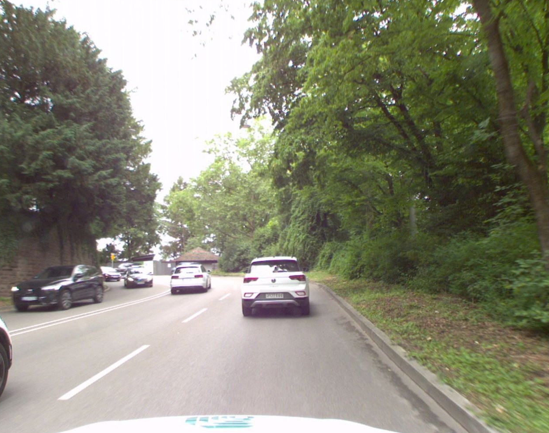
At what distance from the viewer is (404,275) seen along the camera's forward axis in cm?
1522

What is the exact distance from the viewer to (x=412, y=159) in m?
15.7

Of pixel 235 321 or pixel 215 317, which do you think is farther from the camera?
pixel 215 317

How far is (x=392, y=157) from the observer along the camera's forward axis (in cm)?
1802

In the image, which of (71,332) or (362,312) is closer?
(71,332)

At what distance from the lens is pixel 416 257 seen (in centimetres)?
1426

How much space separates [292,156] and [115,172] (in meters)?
9.72

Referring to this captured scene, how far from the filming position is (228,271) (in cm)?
4343

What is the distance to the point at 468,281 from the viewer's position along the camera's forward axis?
9491 millimetres

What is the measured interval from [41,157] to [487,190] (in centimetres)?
1474

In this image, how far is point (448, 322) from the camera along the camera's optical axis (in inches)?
313

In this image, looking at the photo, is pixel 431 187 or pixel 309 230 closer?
pixel 431 187

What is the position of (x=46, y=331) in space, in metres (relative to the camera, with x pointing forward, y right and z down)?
(8.88, -5.20, 2.57)

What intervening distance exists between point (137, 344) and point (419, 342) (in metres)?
4.74

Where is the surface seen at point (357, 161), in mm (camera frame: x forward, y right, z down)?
(22357, 3922, -2615)

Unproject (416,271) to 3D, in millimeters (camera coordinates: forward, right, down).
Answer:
(14651, 4515, 1810)

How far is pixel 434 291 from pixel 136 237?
159 feet

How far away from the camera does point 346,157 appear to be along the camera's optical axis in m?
20.2

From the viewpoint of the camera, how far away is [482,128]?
7255 millimetres

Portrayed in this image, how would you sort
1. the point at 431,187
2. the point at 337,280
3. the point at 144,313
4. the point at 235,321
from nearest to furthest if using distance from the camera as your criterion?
the point at 235,321 < the point at 144,313 < the point at 431,187 < the point at 337,280

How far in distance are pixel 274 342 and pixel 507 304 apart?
3648mm

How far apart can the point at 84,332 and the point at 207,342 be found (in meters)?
3.11

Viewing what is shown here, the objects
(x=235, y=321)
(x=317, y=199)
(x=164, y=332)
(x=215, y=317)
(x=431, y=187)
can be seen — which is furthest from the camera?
(x=317, y=199)
